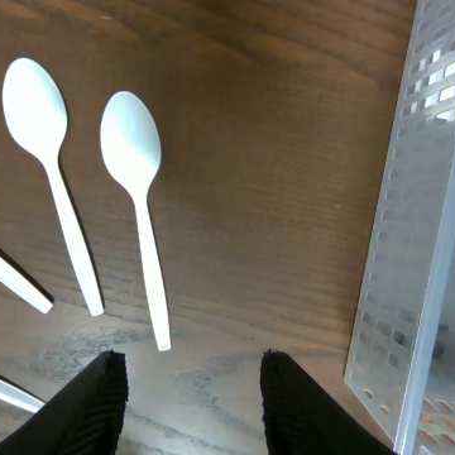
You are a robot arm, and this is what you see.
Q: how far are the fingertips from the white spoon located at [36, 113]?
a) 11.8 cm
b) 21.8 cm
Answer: b
